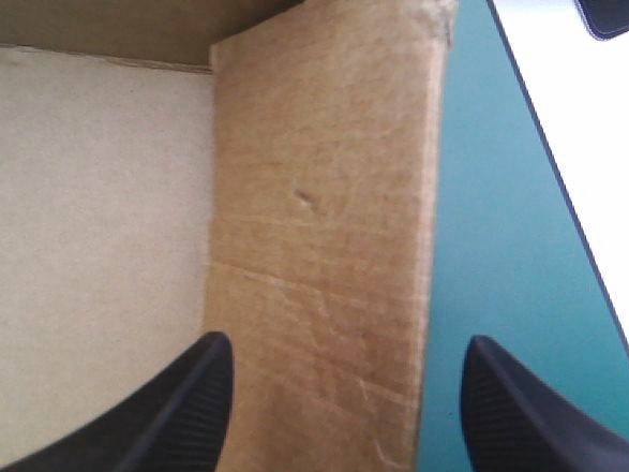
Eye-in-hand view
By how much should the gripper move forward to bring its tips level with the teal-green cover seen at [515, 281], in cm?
9.5 cm
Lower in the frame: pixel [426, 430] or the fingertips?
pixel [426, 430]
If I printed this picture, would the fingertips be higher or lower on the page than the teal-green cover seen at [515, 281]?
lower
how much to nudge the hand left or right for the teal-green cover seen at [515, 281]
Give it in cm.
right 7.0 cm
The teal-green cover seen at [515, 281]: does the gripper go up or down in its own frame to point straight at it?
down
